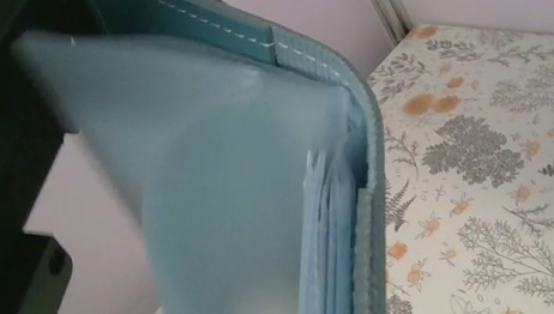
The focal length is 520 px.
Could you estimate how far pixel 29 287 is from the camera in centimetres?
13.2

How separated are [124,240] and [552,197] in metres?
0.500

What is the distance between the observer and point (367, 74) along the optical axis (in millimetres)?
809

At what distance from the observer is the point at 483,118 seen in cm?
57.5

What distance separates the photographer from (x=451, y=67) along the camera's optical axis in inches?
26.32

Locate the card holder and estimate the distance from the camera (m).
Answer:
[357,284], 0.070 m

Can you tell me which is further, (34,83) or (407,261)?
(407,261)

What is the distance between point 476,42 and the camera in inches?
26.57

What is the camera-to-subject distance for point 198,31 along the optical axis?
0.122m

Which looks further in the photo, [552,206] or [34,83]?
[552,206]

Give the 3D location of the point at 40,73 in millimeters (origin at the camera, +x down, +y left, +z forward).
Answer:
(-19, 54, 126)

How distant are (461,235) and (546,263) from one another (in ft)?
0.285

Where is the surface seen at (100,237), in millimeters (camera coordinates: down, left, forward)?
(100, 213, 650)

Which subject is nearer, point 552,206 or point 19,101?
point 19,101

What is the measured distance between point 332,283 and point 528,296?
1.337 feet

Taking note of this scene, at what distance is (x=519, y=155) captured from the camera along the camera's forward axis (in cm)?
51.1

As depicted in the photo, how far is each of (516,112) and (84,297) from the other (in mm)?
564

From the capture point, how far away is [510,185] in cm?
49.3
